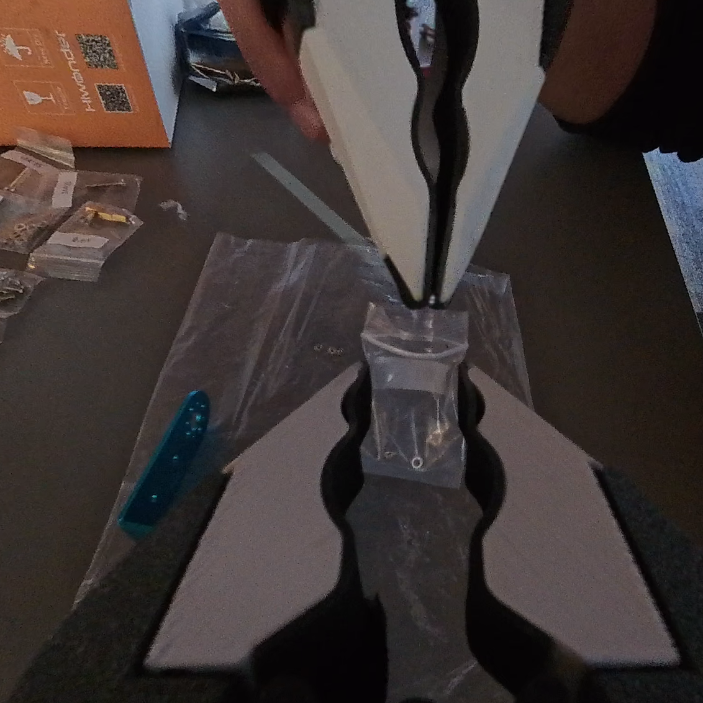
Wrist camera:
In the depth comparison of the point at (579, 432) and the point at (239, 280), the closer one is the point at (579, 432).
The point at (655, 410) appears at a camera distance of 232mm.
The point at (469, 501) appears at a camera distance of 199mm.
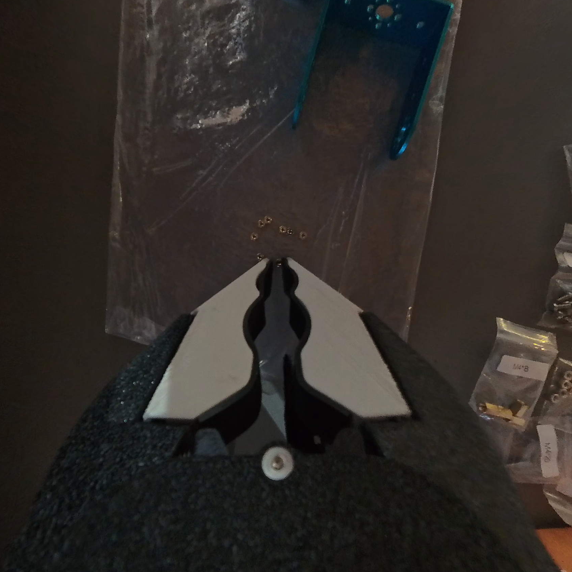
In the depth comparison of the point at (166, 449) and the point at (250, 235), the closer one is the point at (166, 449).
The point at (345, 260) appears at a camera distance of 156mm.
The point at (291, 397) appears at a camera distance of 161mm.
